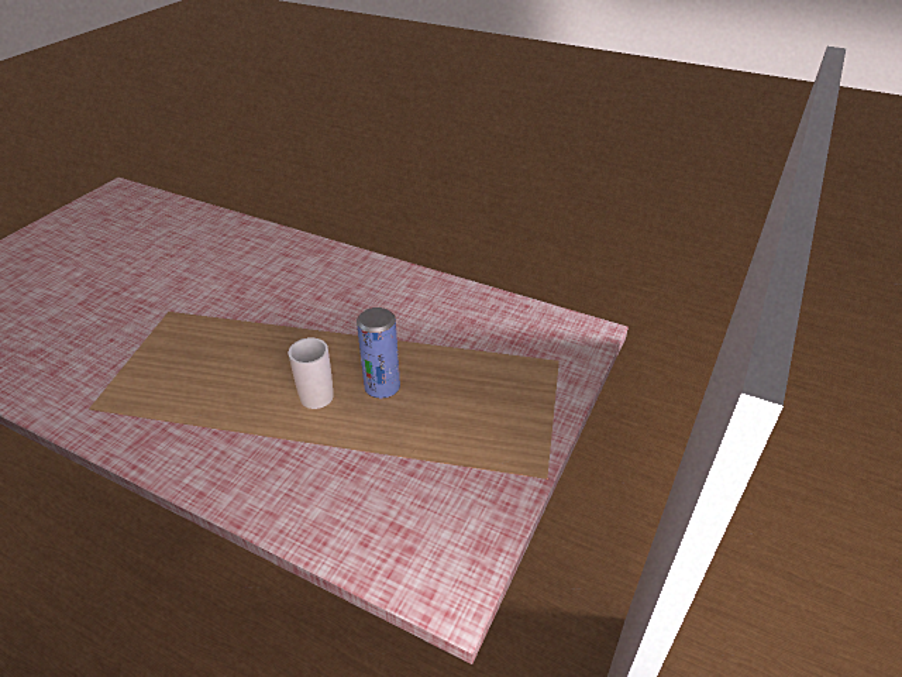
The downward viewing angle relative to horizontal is 41 deg.
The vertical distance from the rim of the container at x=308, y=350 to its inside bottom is 0.083 metres.
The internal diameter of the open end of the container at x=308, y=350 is 0.048 metres.
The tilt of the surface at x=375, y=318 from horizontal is 0 deg.
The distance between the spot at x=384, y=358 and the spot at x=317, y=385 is 0.101 metres.
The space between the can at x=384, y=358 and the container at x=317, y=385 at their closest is 0.043 metres.
